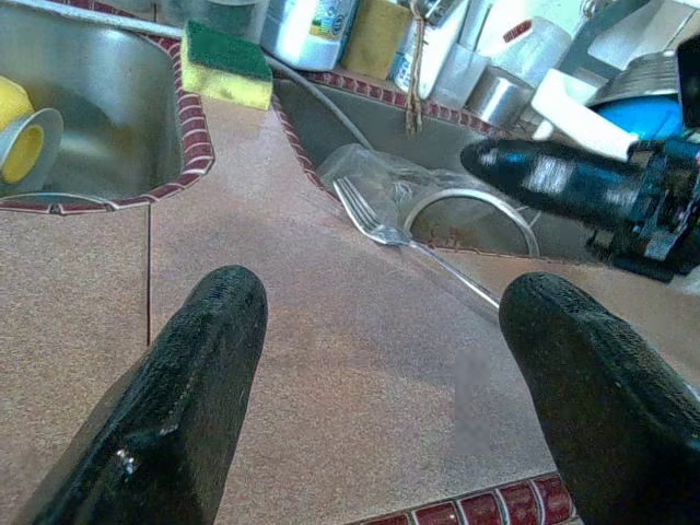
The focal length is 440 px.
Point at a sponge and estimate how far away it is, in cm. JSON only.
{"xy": [224, 68], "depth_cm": 32.9}
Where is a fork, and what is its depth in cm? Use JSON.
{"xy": [385, 234], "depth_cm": 26.7}
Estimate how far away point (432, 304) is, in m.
0.232
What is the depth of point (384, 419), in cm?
16.5
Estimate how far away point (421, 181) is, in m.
0.569
